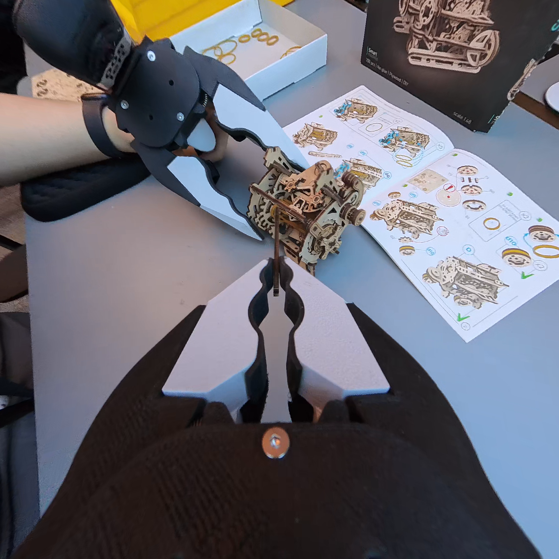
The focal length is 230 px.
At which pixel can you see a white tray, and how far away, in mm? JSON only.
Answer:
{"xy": [302, 60], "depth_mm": 314}

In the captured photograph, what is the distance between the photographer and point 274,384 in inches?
7.53

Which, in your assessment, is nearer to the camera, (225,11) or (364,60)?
(364,60)

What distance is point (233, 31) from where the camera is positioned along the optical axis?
0.393 metres

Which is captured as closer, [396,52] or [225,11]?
[396,52]

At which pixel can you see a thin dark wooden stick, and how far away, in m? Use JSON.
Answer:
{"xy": [276, 236], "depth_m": 0.170}

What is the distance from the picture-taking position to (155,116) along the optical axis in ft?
0.609

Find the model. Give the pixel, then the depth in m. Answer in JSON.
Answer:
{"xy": [305, 211], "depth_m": 0.182}

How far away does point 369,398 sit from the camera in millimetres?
63

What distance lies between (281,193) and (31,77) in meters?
0.602

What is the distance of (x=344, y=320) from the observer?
8.7 cm

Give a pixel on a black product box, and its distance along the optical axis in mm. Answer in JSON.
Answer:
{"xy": [438, 60], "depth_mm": 247}

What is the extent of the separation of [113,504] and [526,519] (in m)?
0.234

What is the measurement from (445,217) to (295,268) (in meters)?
0.187

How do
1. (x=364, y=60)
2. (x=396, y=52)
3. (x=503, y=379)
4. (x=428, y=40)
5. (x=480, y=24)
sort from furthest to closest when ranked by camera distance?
(x=364, y=60) → (x=396, y=52) → (x=428, y=40) → (x=480, y=24) → (x=503, y=379)

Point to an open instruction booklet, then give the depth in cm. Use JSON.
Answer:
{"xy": [438, 217], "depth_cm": 22.0}

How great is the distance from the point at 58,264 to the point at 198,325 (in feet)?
0.946

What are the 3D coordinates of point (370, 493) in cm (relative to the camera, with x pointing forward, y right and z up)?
(4.3, 1.7, -3.9)

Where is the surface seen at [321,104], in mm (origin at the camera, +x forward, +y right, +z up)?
(308, 55, 230)

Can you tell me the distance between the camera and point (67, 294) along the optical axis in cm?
25.0

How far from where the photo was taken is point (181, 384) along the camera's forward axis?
0.066 meters

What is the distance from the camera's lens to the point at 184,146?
0.200 metres
